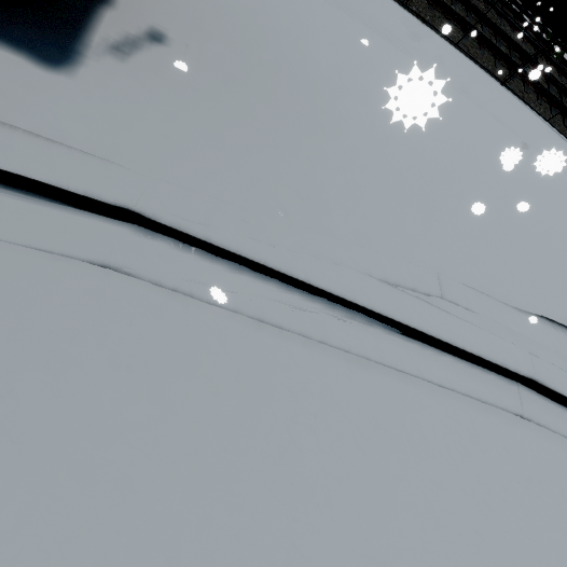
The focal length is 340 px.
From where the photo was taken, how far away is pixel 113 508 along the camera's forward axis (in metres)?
2.00

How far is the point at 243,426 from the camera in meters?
2.58

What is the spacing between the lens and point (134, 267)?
2521 mm

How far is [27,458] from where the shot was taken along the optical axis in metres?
1.87

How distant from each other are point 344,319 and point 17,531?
8.97ft

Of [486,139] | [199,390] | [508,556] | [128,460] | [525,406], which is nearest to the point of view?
[128,460]

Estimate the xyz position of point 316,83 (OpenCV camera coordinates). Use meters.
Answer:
(0.43, -2.67, 4.53)

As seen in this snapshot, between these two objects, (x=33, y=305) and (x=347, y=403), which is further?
(x=347, y=403)

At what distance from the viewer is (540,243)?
6138mm

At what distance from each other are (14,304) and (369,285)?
2.88m

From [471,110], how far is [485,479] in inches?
267

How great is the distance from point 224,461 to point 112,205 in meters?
2.00

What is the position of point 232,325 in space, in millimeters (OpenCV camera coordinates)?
(-430, 339, 2837)

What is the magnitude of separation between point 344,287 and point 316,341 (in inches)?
22.2

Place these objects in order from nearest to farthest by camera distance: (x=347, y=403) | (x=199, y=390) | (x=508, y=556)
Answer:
(x=199, y=390) → (x=347, y=403) → (x=508, y=556)

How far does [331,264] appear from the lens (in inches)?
129

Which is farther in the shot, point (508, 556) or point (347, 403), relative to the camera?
point (508, 556)

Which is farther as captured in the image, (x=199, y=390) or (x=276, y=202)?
(x=276, y=202)

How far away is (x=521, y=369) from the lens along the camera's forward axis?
4244 millimetres

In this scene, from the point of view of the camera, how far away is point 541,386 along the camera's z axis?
177 inches

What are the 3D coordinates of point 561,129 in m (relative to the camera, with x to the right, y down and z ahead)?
(8.51, -4.76, 11.04)

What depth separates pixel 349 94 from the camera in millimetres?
4873

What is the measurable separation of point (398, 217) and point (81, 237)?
3.42 metres
